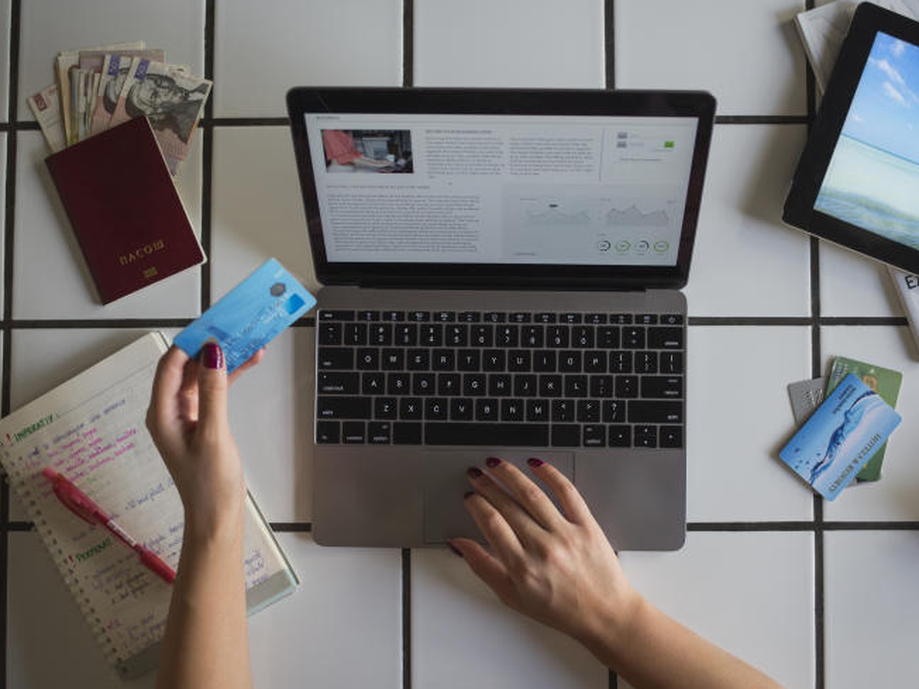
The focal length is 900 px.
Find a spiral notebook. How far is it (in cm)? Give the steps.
Location: (124, 492)
Edges: (59, 388), (158, 664)
Size in pixels = sqrt((158 - 59)**2 + (664 - 388)**2) = 293 px
Real size ~ 21.5 cm
Depth = focal length * real size / size in pixels = 900 * 21.5 / 293 = 66.0 cm
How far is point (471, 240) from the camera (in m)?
0.628
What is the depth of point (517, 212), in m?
0.613
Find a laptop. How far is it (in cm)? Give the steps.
Location: (498, 299)
Edges: (481, 536), (515, 92)
Size in pixels = sqrt((515 - 481)**2 + (536 - 92)**2) = 445 px
Real size ~ 32.1 cm
Depth = focal length * real size / size in pixels = 900 * 32.1 / 445 = 64.9 cm
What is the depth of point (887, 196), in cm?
66.2
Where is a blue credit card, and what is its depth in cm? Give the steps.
Location: (248, 314)
Edges: (186, 352), (299, 283)
Size in pixels = sqrt((299 - 186)**2 + (352 - 283)**2) = 132 px
Real size ~ 9.1 cm
Depth = focal length * real size / size in pixels = 900 * 9.1 / 132 = 62.0 cm
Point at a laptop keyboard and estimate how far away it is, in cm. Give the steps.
Location: (501, 378)
Edges: (317, 378), (684, 381)
Size in pixels = sqrt((684 - 317)**2 + (381 - 378)**2) = 367 px
Real size ~ 26.5 cm
Depth = focal length * real size / size in pixels = 900 * 26.5 / 367 = 65.0 cm
